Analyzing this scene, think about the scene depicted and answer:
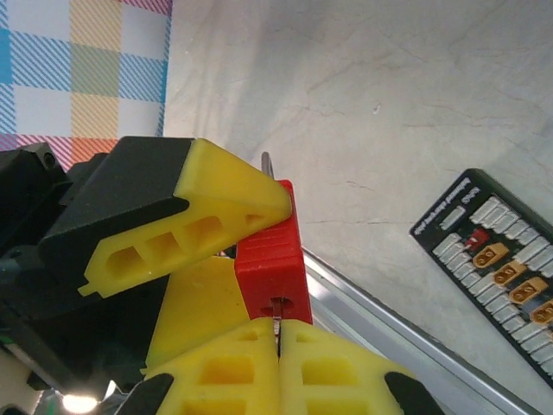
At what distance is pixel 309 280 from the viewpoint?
15.21 inches

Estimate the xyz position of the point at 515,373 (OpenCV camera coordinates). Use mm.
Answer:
(166, 113, 230)

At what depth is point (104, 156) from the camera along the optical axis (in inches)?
5.04

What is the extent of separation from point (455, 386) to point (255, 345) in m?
0.262

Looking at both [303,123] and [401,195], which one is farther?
[303,123]

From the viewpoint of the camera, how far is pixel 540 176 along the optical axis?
211mm

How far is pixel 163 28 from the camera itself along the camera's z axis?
2.274 ft

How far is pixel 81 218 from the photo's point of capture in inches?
3.49

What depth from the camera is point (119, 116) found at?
70.9 cm

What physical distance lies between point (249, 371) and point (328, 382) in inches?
0.68

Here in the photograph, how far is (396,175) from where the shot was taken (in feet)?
0.954

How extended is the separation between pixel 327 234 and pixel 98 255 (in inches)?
11.36

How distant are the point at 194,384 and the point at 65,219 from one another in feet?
0.189

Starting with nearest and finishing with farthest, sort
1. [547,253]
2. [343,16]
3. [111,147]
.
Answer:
1. [547,253]
2. [343,16]
3. [111,147]

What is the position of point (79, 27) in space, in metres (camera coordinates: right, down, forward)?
(-0.351, -0.331, 0.612)

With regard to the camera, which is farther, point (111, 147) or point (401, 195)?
point (111, 147)

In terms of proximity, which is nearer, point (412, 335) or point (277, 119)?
point (412, 335)

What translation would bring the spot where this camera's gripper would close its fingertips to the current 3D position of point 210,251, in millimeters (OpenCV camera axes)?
(-21, -22, 12)

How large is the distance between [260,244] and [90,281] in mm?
49

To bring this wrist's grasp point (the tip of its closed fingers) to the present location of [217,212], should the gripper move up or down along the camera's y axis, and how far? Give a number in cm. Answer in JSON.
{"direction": "up", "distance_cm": 3.4}

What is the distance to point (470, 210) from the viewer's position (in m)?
0.228

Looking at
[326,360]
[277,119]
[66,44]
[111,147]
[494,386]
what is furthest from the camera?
[111,147]

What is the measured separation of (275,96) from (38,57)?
1.555 ft

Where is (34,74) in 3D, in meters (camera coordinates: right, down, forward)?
(-0.426, -0.239, 0.600)

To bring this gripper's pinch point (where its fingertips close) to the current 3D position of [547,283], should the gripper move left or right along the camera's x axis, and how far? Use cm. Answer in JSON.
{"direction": "right", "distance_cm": 16.2}

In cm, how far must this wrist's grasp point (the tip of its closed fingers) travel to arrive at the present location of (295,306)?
1.6

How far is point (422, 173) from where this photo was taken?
27.2 centimetres
